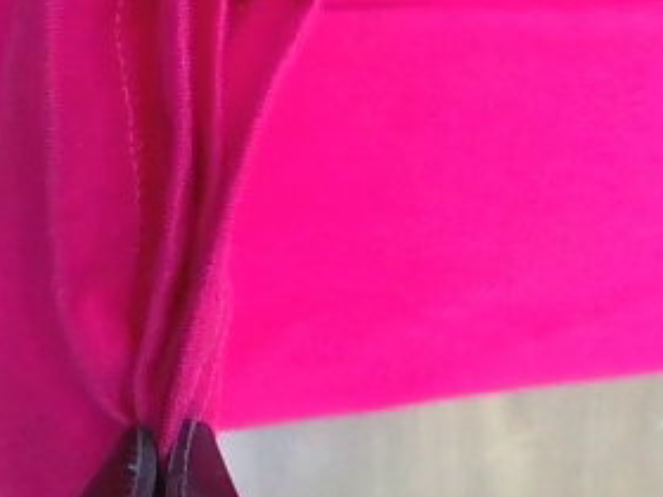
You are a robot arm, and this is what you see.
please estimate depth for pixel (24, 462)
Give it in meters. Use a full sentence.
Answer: The camera is separated from pixel (24, 462) by 0.208 m.
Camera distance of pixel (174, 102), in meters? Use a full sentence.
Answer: Pixel (174, 102) lies at roughly 0.198 m from the camera.
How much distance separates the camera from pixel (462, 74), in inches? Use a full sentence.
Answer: The distance from the camera to pixel (462, 74) is 9.7 in.
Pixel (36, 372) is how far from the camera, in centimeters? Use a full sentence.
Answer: The camera is separated from pixel (36, 372) by 20.4 cm.
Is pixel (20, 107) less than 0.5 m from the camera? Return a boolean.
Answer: True
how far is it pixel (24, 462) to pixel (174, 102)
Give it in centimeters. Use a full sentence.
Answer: The direct distance between pixel (24, 462) and pixel (174, 102) works out to 8.9 cm.
